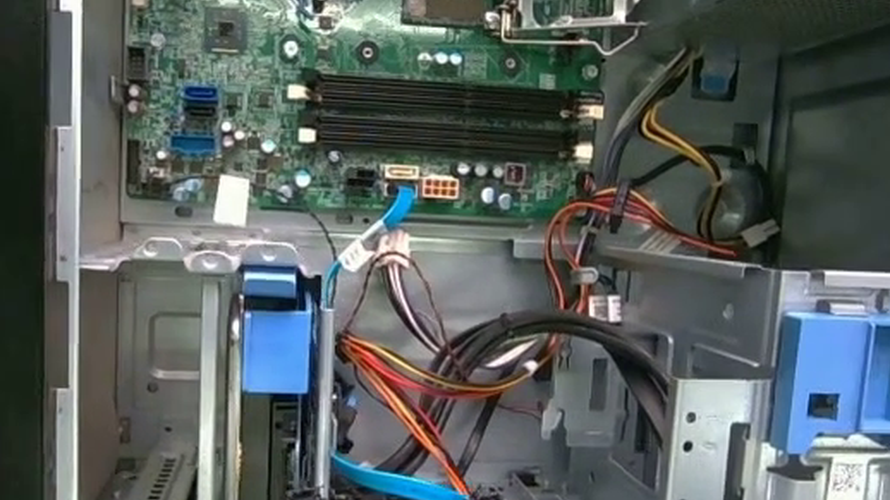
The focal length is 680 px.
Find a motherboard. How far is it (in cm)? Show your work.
Pixel: (320, 54)
Opposite edges: (128, 27), (577, 34)
Span in the image = sqrt((577 - 128)^2 + (34 - 27)^2) = 449 px
True span: about 23.1 cm
Distance from the camera = focal length * true span / span in the image = 680 * 23.1 / 449 = 35.0 cm
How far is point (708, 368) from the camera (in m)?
0.261
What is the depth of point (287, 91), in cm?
33.1
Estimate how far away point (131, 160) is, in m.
0.339
